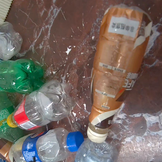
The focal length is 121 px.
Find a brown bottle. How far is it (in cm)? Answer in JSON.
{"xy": [119, 63], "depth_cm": 12.9}
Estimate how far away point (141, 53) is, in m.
0.132
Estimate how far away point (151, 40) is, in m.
0.163
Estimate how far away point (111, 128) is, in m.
0.204
